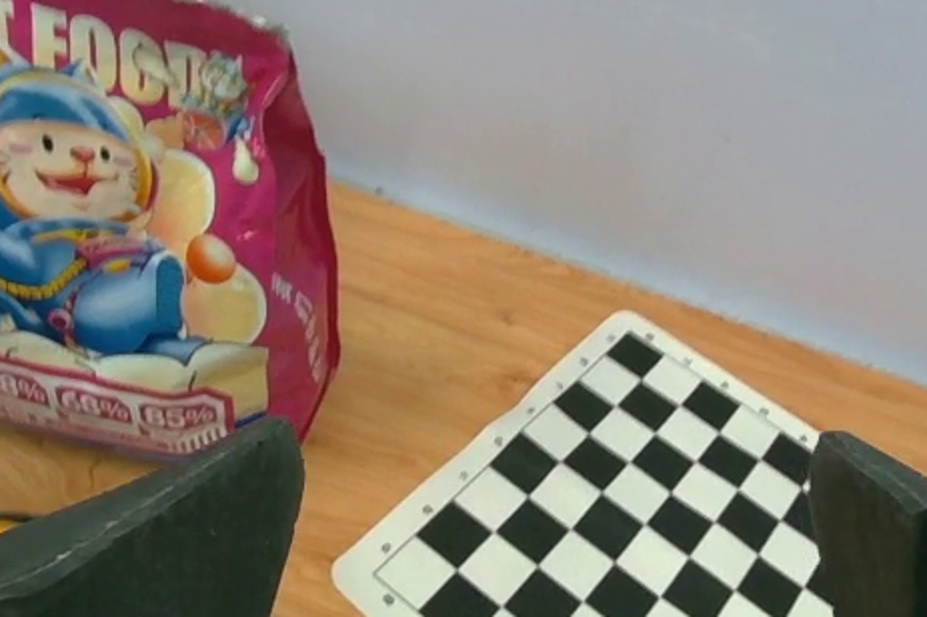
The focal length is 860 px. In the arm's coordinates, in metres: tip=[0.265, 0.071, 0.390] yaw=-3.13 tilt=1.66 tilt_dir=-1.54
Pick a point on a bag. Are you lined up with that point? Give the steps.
Bag: at (43, 241)
Where the gripper would land if lowered vertically: below the picture
Error right in the picture ≈ -0.233 m
Error up in the picture ≈ 0.245 m
Picture right, in the arm's axes = (cos(yaw), sin(yaw)) = (cos(-3.13), sin(-3.13)) = (-1.000, -0.012)
Picture up, in the arm's axes = (-sin(yaw), cos(yaw)) = (0.012, -1.000)
Move = error right × picture right + error up × picture up = -0.233 × (-1.000, -0.012) + 0.245 × (0.012, -1.000) = (0.236, -0.242) m
Goal = tip + move = (0.265, 0.071) + (0.236, -0.242) = (0.501, -0.171) m
Distance to move = √(0.236² + (-0.242)²) = 0.338 m
Lined up (within 0.02 m)? 0.338 ≥ 0.02, so no
